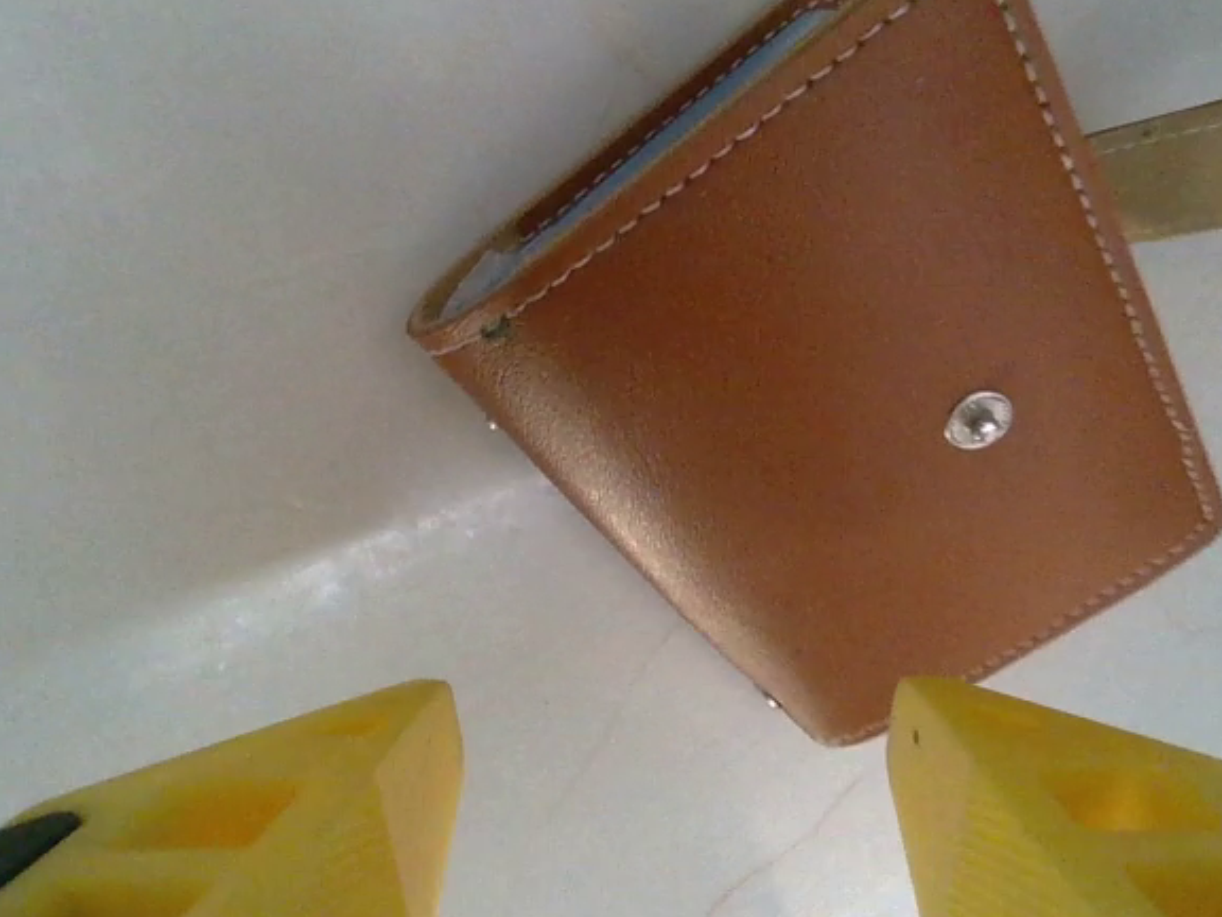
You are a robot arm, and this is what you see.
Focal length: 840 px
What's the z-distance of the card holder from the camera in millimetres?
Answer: Roughly 105 mm.
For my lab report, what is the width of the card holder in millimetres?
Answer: Looks like 75 mm.
